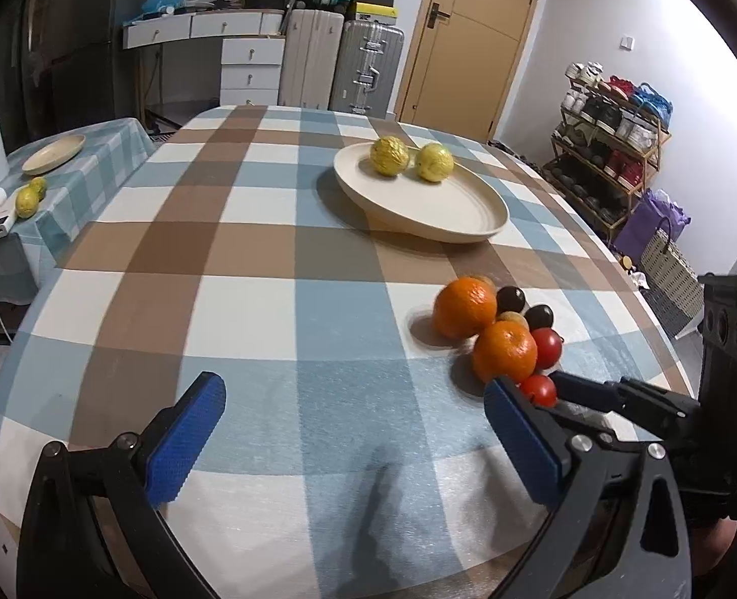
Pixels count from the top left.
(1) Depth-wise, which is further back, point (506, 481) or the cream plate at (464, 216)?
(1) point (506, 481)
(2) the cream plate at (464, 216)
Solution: 2
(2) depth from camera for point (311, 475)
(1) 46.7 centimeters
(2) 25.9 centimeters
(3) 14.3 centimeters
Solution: 3
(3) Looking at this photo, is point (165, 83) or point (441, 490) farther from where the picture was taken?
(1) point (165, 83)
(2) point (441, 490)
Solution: 1
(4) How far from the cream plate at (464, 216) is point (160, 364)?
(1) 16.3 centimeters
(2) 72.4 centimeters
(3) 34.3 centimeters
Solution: 3
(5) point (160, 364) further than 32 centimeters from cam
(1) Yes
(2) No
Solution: 2
